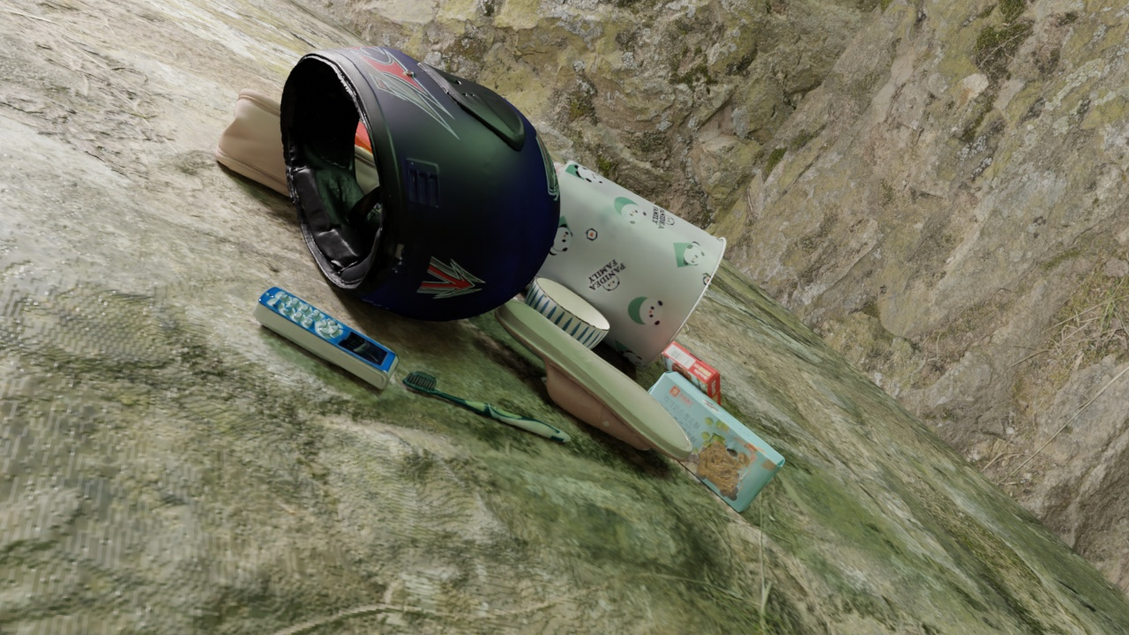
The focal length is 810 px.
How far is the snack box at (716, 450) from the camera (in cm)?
96.9
